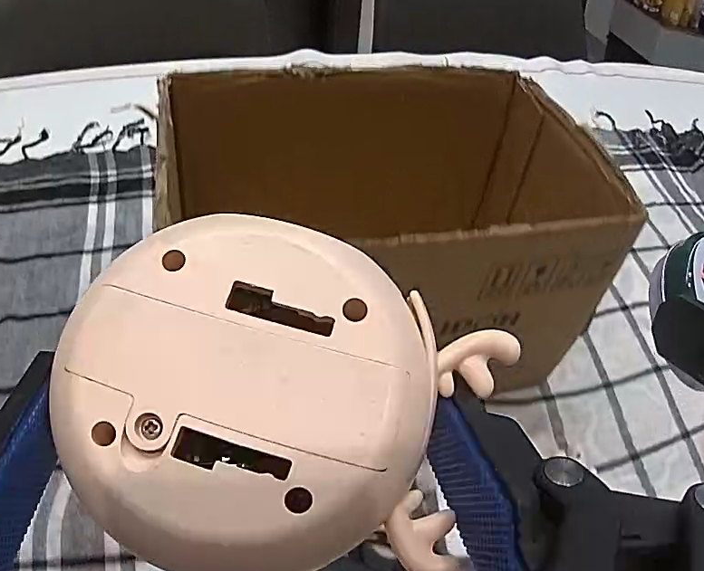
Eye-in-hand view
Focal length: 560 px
**Question:** Estimate how far from the lens the surface at (76, 195) is. [inches] Write numbers in words.
**Answer:** seventeen inches

**Question:** Please report the distance between the lens and the surface at (74, 168). [inches] Write numbers in words.
**Answer:** eighteen inches

**Question:** What is the Euclidean distance between the surface at (352, 421) and the surface at (74, 168), in inches? Write numbers in words.
**Answer:** eighteen inches

